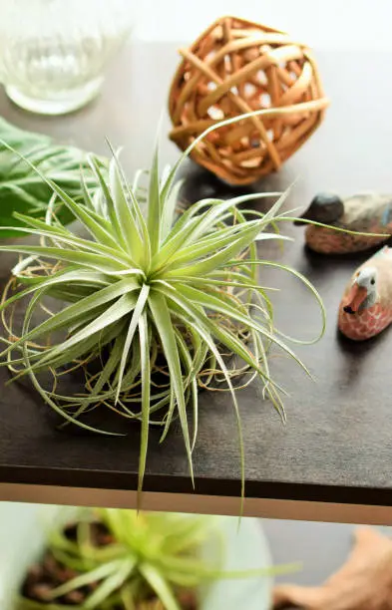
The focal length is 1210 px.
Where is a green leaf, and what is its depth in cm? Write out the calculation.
Pixel: (173, 361)
Edges: (155, 289), (193, 478)
Span in pixels = √((193 − 155)² + (478 − 289)²) = 193 px
Physical span ≈ 9.9 cm
Depth = focal length × physical span ÷ span in pixels = 1210 × 9.9 ÷ 193 = 62.1 cm
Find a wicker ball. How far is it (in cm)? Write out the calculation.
Pixel: (242, 89)
Edges: (226, 180), (262, 27)
Span in pixels = √((262 − 226)² + (180 − 27)²) = 157 px
Physical span ≈ 9.9 cm
Depth = focal length × physical span ÷ span in pixels = 1210 × 9.9 ÷ 157 = 76.3 cm
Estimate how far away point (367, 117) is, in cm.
86.6
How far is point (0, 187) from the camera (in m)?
0.71
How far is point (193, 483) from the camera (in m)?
0.62
